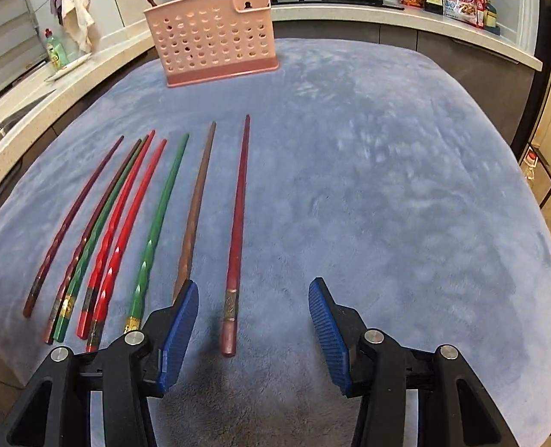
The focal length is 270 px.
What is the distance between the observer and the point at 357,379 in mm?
66

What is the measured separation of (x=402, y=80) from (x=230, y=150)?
28.6cm

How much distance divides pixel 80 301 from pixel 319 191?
20.3 cm

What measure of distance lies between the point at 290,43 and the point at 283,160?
0.406m

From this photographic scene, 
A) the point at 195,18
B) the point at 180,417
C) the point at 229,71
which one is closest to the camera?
the point at 180,417

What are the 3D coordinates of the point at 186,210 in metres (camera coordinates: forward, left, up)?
(0.202, 0.070, 0.010)

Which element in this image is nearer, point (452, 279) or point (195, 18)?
point (452, 279)

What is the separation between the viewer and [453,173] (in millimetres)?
202

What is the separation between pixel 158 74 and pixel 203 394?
21.35 inches

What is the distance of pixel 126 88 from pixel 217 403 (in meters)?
0.545

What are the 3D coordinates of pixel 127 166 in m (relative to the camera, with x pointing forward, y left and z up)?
(0.241, 0.152, 0.060)

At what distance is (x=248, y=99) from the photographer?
30.8cm

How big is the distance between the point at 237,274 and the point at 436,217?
0.152m

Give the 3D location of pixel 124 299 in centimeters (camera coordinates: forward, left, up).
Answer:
(15.7, 10.3, -5.3)

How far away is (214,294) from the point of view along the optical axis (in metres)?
0.158

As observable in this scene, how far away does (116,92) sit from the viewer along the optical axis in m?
0.421

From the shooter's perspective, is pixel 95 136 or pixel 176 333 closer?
pixel 176 333

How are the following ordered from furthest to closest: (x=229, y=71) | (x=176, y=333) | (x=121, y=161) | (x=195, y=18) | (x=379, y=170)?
(x=229, y=71)
(x=195, y=18)
(x=121, y=161)
(x=379, y=170)
(x=176, y=333)

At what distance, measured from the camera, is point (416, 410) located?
0.337 feet

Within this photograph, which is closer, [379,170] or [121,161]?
[379,170]

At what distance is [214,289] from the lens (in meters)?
0.160

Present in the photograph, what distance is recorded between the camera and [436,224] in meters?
0.173

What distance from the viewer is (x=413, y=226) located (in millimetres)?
174
